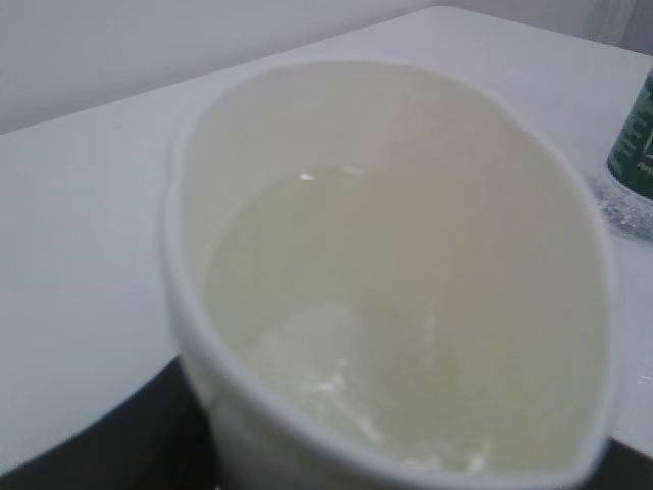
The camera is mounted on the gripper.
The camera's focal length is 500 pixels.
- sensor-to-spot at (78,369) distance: 0.185 meters
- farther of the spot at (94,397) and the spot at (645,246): the spot at (645,246)
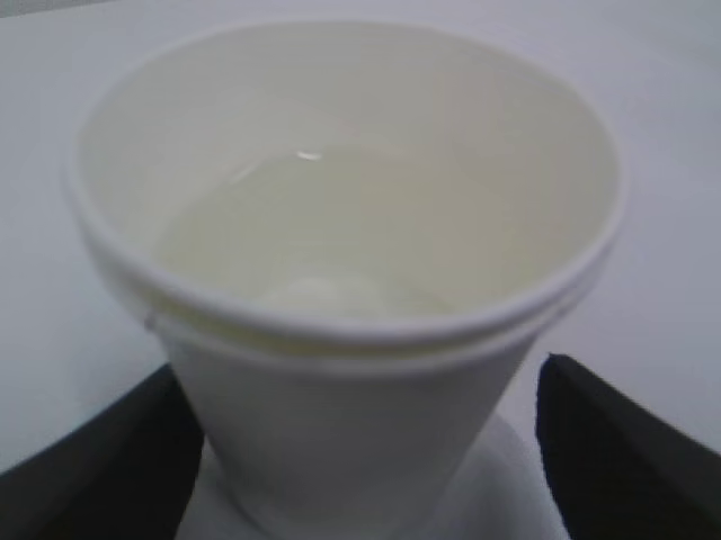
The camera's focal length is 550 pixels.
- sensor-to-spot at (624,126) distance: 0.244 meters
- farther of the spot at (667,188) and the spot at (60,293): the spot at (667,188)
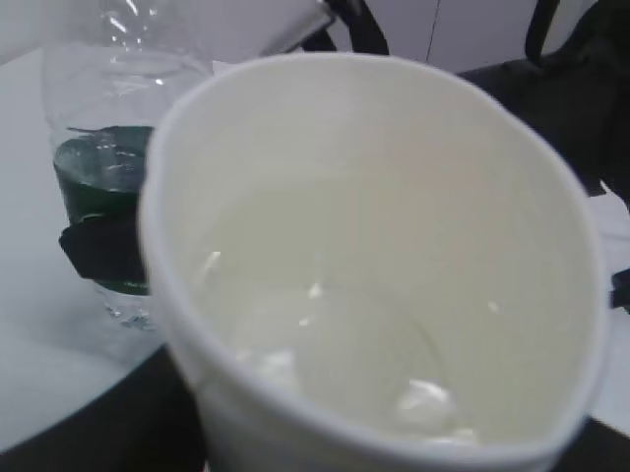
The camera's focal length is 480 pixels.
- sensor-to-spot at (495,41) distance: 1.343 meters
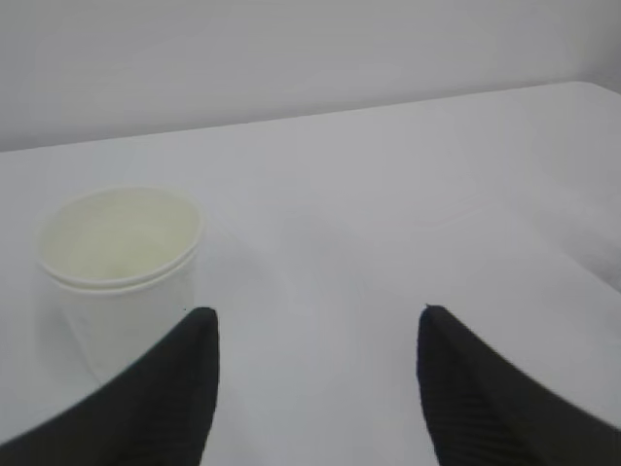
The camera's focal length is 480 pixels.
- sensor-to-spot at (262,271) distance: 0.324 meters
